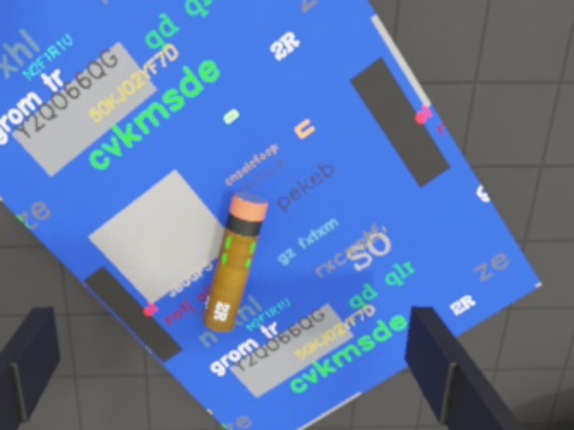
1. Tell me how far it is between the book at (204, 101) and the battery at (233, 261).
4.7 cm
2. Work out how far point (69, 215) is from point (454, 69).
12.5 cm
3. Where along the depth axis is the battery at (233, 261), counting from the camera?
14.5 cm
4. What's the distance from my viewpoint to the book at (204, 101)?
13.9 cm
5. Which object lies further away from the lens, point (149, 65) or point (451, 31)?
point (451, 31)
6. Depth to point (454, 69), please.
15.7 cm
7. Given point (122, 29) and point (369, 172), return the one farther from the camera.
point (369, 172)
